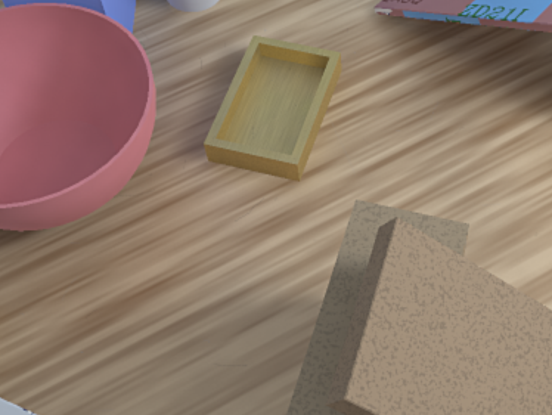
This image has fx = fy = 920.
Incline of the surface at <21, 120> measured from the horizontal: 45 deg
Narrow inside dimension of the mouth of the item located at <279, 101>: 4 centimeters
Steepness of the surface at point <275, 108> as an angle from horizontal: 0 deg
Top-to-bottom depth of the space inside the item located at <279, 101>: 1 centimeter
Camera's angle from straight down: 34 deg
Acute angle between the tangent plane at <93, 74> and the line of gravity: 33 deg
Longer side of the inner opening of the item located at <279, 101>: 7 centimeters
